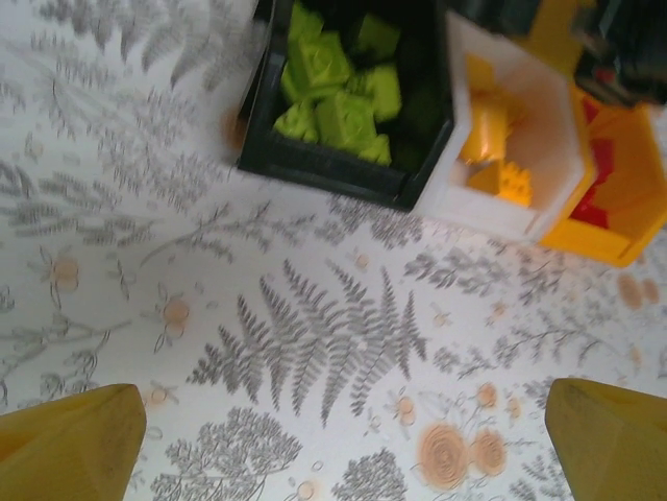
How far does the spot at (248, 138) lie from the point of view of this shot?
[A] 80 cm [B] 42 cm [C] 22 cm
[C]

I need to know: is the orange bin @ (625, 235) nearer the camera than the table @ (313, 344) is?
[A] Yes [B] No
[B]

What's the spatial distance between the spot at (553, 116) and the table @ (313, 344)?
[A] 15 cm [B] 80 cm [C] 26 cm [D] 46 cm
[C]

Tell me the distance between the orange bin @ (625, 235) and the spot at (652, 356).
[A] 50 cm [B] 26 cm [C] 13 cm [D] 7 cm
[C]

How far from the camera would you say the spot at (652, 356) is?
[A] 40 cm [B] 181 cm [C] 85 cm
[A]

